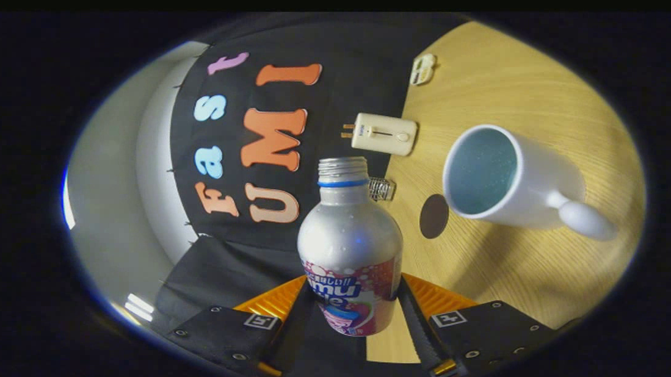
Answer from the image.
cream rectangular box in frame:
yes
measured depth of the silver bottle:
10 cm
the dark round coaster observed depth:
34 cm
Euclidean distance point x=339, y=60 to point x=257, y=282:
141 cm
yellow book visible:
no
